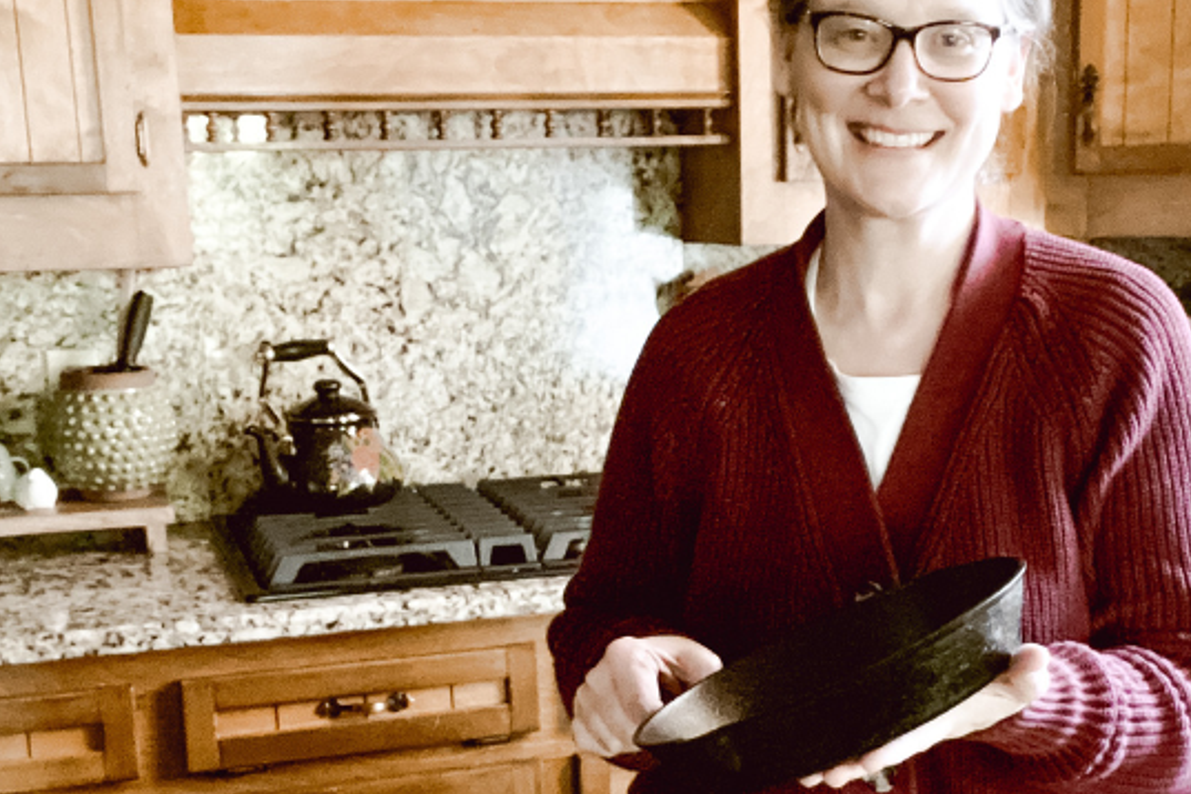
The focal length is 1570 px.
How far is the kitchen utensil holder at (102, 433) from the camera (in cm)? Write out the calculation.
Edges: (109, 367), (109, 501)
True size ≈ 19.5 cm
Size in pixels = 501 − 367 = 134 px
Distance from the camera = focal length × true size ÷ size in pixels = 1570 × 19.5 ÷ 134 = 228.5 cm
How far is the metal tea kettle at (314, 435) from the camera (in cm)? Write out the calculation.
Edges: (325, 340), (325, 512)
True size ≈ 26.5 cm
Size in pixels = 512 − 340 = 172 px
Distance from the camera = focal length × true size ÷ size in pixels = 1570 × 26.5 ÷ 172 = 241.9 cm
